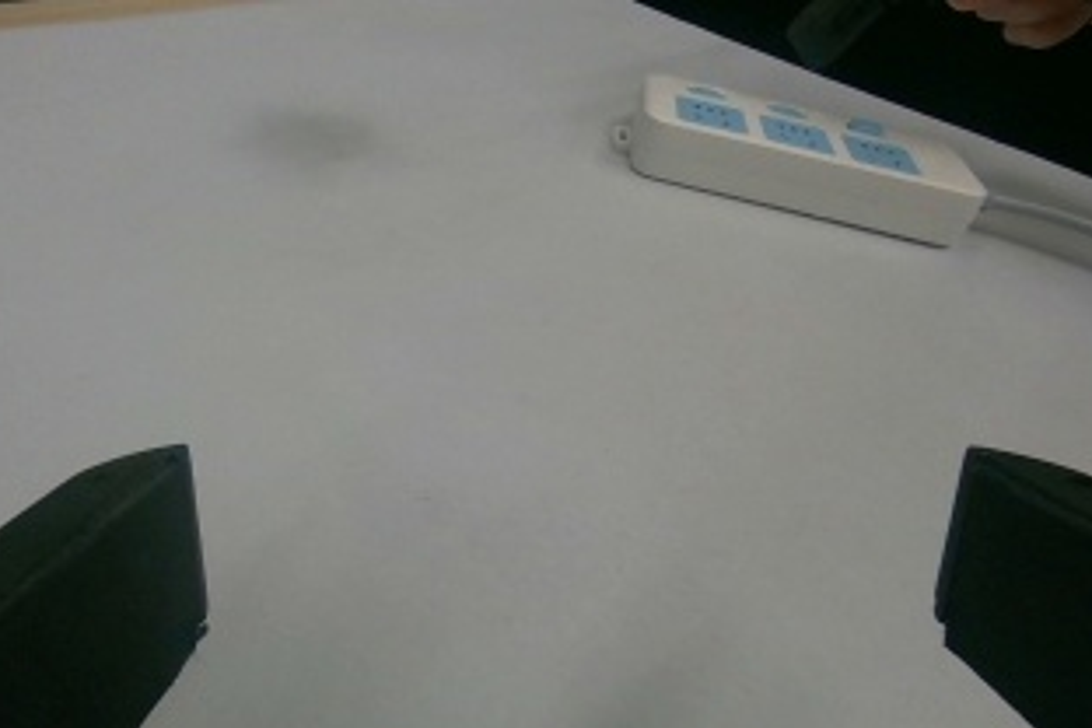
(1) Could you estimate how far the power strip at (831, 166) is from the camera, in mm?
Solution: The camera is 351 millimeters from the power strip at (831, 166).
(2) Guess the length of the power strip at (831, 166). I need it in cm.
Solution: It comes to about 16.8 centimeters.
